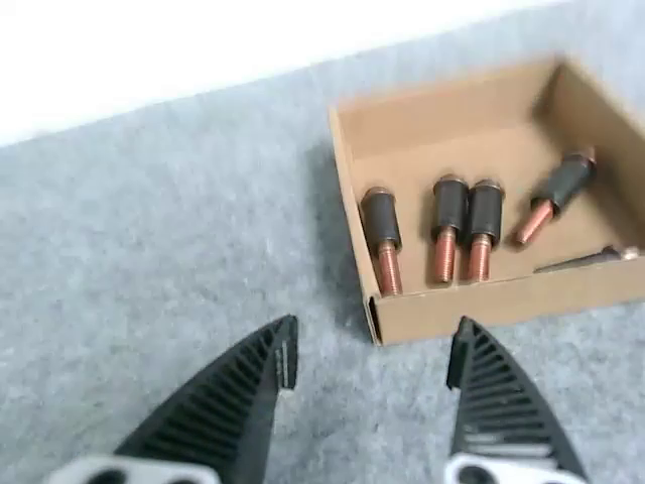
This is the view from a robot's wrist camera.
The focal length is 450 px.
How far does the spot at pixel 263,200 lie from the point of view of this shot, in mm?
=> It's about 288 mm away.
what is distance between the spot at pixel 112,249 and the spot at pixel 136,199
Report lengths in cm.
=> approx 4.6 cm
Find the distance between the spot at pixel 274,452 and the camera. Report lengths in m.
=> Roughly 0.181 m from the viewpoint.
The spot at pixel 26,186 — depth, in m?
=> Somewhere near 0.349 m.
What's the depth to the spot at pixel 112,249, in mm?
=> 281 mm.
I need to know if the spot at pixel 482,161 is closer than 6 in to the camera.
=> Nope
